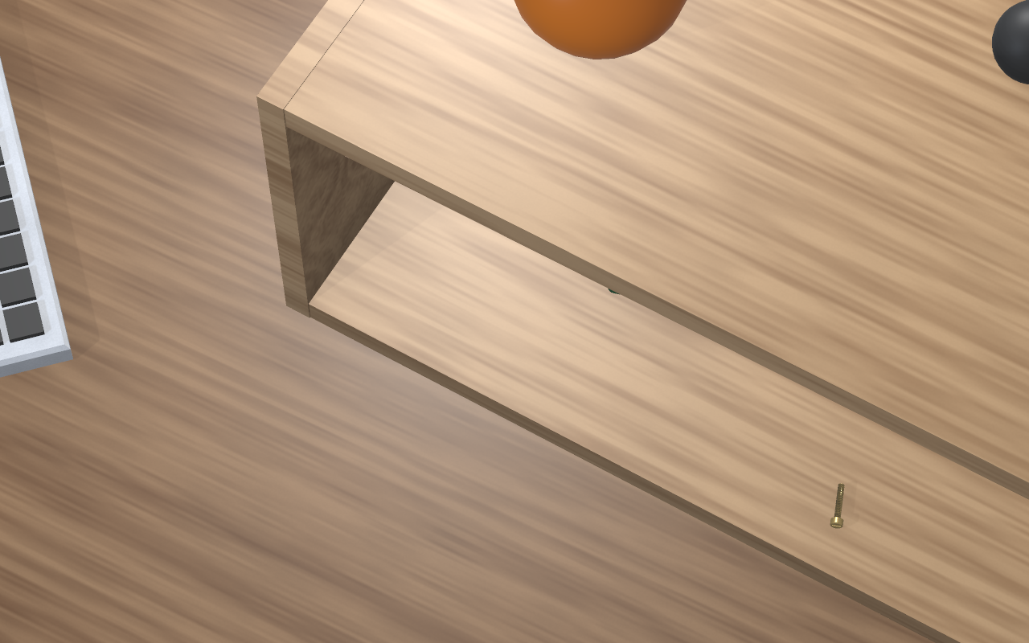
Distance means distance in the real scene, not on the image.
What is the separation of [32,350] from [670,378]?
29.1 centimetres

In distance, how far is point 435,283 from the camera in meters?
1.238

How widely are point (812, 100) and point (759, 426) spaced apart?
0.582 feet

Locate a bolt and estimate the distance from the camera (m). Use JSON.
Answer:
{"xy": [838, 512], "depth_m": 1.179}

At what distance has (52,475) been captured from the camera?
3.950 ft

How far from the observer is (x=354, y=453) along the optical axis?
1210 mm

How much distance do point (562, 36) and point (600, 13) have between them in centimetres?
2.2

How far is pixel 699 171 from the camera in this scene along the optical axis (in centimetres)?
107.5

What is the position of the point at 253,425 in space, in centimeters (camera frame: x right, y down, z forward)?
(-11.9, 4.7, 121.7)

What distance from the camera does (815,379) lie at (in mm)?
1034

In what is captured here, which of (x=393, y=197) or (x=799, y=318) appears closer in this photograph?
(x=799, y=318)

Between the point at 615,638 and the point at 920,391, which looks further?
the point at 615,638

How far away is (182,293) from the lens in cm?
124.9

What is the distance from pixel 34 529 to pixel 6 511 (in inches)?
0.62

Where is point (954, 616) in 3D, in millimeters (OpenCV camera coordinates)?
(191, 128, 1160)

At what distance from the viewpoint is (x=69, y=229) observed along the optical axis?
4.151ft

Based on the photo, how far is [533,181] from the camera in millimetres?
1073

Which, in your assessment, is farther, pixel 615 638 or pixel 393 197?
pixel 393 197
